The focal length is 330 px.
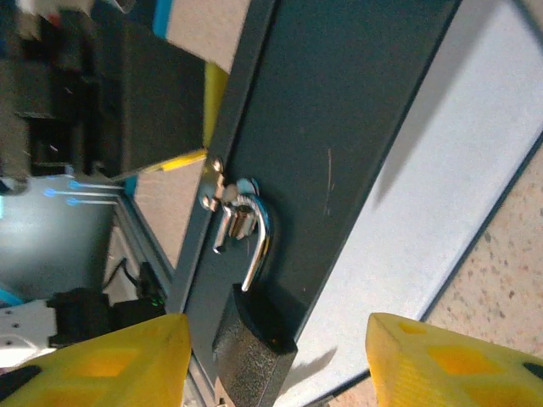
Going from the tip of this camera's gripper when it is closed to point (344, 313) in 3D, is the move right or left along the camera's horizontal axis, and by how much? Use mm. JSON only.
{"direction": "right", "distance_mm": 24}

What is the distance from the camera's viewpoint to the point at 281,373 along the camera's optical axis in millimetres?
96

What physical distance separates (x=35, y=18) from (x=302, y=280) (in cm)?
13.1

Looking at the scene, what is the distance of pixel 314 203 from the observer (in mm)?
94

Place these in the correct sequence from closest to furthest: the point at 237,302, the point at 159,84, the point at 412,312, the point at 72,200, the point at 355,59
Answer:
the point at 355,59, the point at 237,302, the point at 159,84, the point at 412,312, the point at 72,200

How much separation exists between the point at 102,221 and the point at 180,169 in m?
0.36

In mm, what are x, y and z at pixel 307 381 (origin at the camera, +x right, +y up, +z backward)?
(14, -69, -131)

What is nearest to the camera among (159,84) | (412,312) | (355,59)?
(355,59)

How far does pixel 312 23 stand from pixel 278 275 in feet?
0.25

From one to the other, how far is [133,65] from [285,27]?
62mm

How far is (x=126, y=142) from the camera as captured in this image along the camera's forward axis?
0.13 metres

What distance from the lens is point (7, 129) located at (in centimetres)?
11.6

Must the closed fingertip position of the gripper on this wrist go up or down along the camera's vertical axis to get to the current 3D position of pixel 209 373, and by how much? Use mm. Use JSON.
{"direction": "down", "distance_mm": 34}

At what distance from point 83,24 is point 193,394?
0.42 metres

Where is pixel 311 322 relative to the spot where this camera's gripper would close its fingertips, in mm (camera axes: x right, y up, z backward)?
(11, -1, -8)

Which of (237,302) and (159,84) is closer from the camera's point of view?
(237,302)

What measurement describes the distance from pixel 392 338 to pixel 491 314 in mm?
130

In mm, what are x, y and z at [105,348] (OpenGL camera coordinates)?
(-36, -31, -71)

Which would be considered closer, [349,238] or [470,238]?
[349,238]

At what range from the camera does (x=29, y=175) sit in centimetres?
11.9

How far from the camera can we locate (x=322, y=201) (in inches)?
3.63

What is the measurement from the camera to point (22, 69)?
11.3 cm

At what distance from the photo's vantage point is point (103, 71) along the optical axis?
5.12 inches

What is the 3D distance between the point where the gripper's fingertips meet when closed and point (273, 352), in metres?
0.006

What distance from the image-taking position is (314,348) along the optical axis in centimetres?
11.5

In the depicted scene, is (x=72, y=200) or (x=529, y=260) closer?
(x=529, y=260)

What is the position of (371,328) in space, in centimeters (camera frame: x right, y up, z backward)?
(2.6, -3.3, -8.9)
